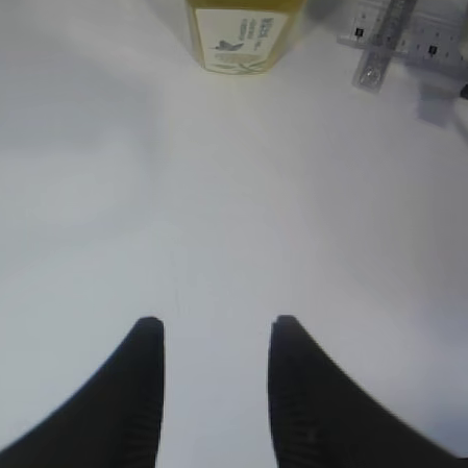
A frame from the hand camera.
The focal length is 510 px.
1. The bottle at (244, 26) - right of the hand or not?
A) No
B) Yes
B
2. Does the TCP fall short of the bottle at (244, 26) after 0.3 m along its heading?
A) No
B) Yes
A
